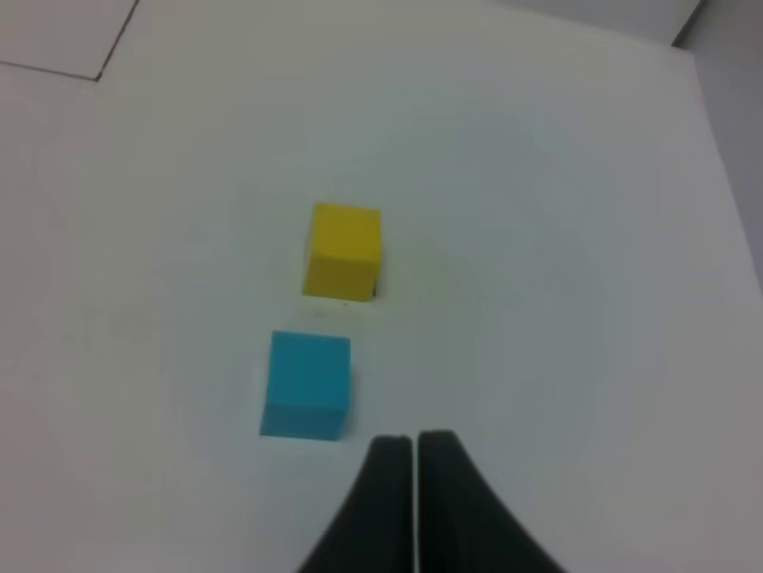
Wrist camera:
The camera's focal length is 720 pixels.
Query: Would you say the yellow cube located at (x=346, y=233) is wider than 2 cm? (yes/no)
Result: yes
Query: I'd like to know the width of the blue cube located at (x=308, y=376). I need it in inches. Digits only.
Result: 1.6
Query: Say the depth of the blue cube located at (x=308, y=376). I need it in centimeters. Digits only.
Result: 35.7
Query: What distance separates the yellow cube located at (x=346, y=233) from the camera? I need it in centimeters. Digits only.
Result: 41.3
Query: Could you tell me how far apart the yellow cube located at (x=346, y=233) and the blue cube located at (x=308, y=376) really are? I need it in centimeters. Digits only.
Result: 9.5
